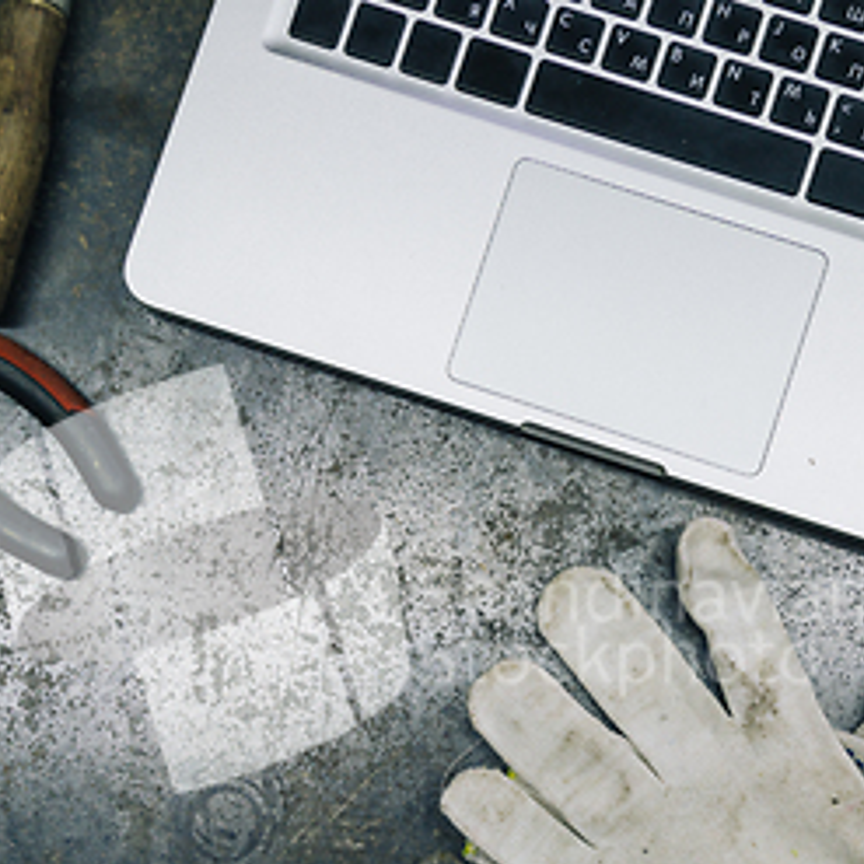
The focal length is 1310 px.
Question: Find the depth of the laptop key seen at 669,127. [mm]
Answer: 418 mm

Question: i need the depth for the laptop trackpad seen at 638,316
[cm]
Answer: 43.4 cm

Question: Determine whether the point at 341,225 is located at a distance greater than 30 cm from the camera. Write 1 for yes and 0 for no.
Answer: 1

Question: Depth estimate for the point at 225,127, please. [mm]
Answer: 433 mm

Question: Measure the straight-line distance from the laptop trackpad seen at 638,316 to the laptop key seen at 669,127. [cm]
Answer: 6.0 cm

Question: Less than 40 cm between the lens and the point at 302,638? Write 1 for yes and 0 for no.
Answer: 0

